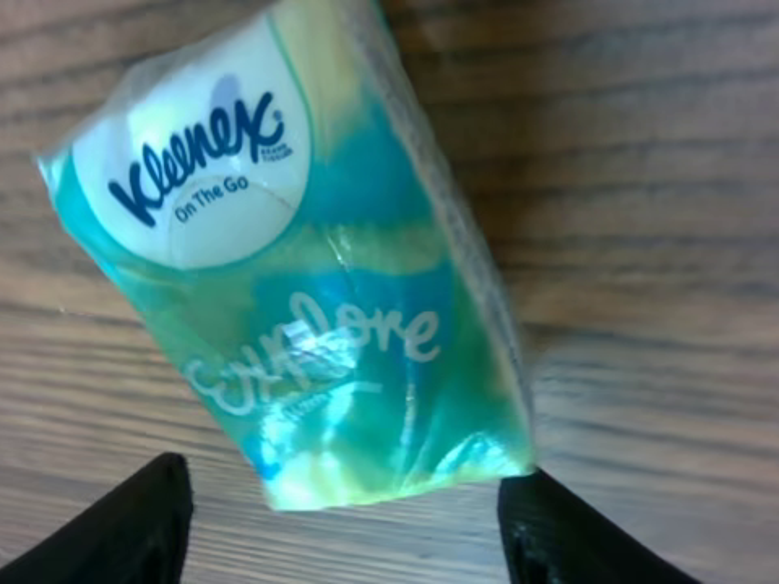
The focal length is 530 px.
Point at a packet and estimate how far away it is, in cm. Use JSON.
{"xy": [253, 192], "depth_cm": 6.6}
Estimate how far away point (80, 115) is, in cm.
9.7
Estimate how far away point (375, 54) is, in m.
0.062
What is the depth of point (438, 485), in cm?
8.3
